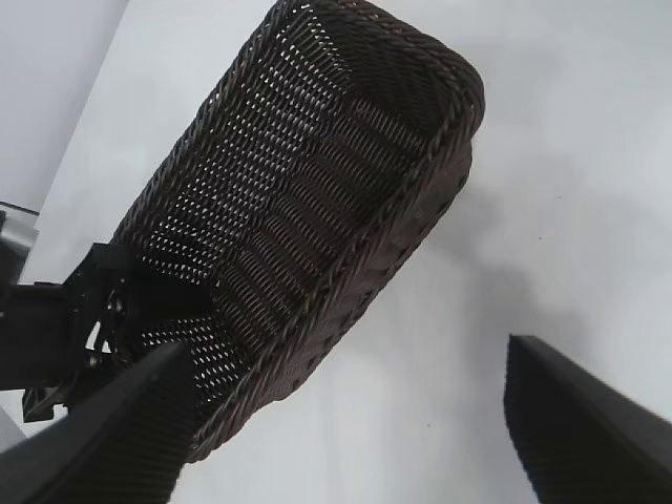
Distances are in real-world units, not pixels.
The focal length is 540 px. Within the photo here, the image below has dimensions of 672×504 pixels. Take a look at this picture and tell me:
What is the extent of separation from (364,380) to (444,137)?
0.171 meters

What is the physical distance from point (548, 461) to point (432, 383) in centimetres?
23.8

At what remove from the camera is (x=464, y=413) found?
318mm

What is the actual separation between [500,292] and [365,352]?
0.098m

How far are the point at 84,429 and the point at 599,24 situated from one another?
37.7cm

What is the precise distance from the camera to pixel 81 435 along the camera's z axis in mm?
81

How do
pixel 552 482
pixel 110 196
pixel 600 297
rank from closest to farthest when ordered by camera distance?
pixel 552 482 < pixel 600 297 < pixel 110 196

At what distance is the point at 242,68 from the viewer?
1.306 feet

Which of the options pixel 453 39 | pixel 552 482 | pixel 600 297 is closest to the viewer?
pixel 552 482

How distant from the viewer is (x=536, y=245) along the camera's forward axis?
32.7cm

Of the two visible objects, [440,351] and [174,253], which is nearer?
[440,351]

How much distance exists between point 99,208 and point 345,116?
12.58 inches

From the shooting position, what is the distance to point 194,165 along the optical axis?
0.415 m

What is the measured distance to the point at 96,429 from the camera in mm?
83

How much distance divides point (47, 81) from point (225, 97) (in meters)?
0.413

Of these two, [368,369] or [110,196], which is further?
[110,196]

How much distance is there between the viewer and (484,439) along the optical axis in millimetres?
307

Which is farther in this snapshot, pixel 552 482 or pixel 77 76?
pixel 77 76

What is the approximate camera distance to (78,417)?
0.290ft

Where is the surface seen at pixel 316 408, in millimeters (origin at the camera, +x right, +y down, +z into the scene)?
(-16, 116, 370)

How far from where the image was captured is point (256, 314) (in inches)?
16.48

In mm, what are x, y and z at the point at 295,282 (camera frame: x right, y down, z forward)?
(-33, 32, 408)

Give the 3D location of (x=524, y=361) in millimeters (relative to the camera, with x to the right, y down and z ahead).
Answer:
(37, 25, 109)
